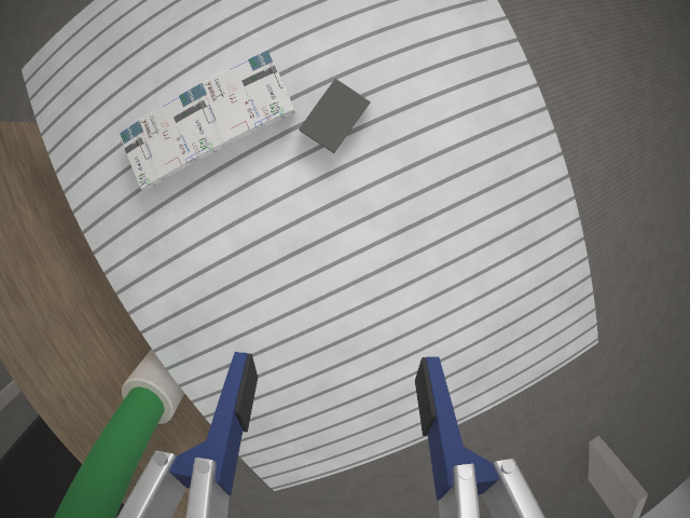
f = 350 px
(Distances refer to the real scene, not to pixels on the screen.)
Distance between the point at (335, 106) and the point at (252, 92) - 9 centimeters
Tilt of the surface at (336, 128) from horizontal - 0 degrees
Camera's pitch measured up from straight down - 16 degrees
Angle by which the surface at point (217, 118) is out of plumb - 90 degrees
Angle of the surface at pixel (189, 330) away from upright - 90 degrees
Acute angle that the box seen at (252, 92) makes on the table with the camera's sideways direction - 23 degrees
